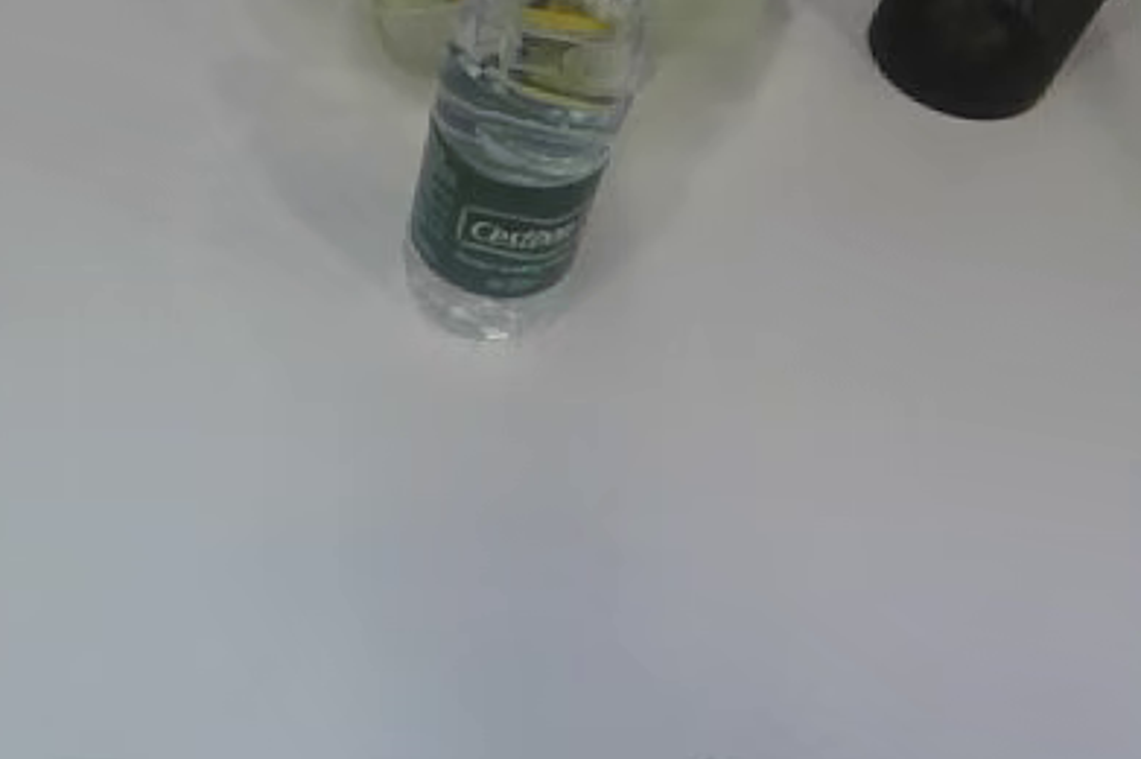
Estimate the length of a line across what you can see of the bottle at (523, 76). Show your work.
Actual size ≈ 5.7 cm
Endpoints: (446, 51), (626, 111)
Apparent size = √((626 − 446)² + (111 − 51)²) = 190 px
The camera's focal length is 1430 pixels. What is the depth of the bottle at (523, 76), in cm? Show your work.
Distance from the camera = focal length × actual size / apparent size = 1430 × 5.7 / 190 = 42.9 cm
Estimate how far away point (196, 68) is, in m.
0.567
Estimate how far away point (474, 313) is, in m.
0.499
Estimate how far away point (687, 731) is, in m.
0.438
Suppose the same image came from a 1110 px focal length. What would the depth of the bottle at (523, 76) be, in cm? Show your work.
Distance from the camera = focal length × actual size / apparent size = 1110 × 5.7 / 190 = 33.3 cm
